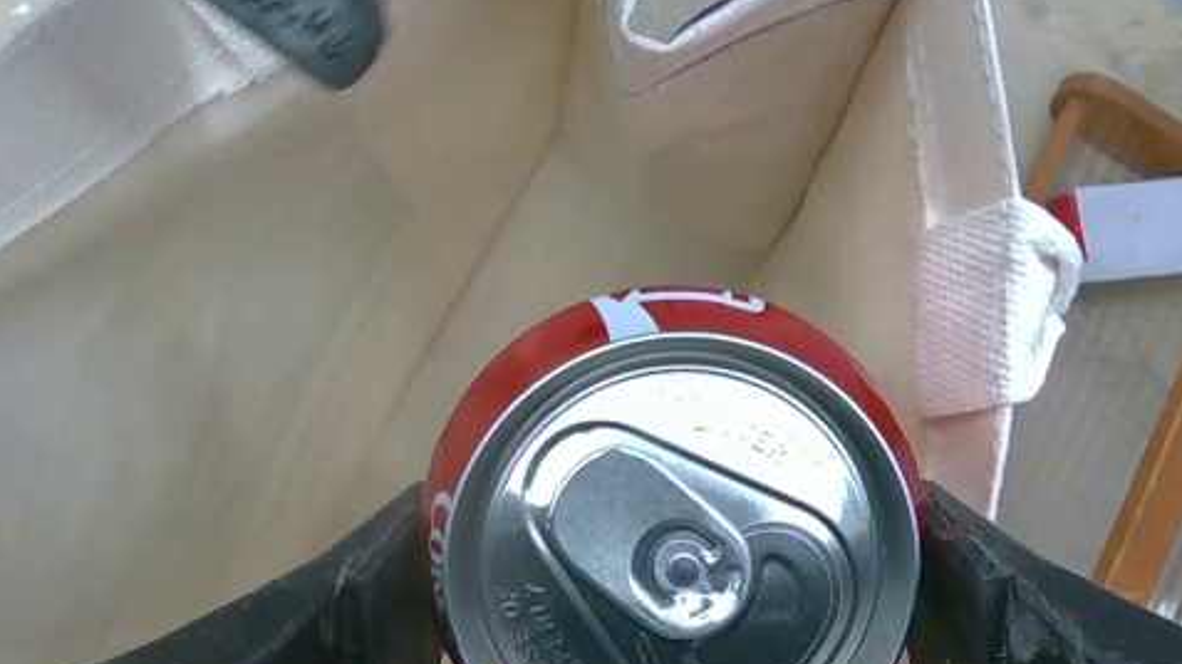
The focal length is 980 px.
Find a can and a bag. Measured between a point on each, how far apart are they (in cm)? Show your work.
Can: at (672, 499), depth ≈ 10.9 cm
Bag: at (771, 33), depth ≈ 19.1 cm
Gap in the image plane ≈ 8.5 cm
Depth gap = 19.1 - 10.9 = 8.2 cm
Straight-line distance = √(gap in the image plane² + depth gap²) = √(8.5² + 8.2²) = 11.8 cm
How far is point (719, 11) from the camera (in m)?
0.175
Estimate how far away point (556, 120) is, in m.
0.375
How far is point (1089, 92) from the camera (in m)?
0.482
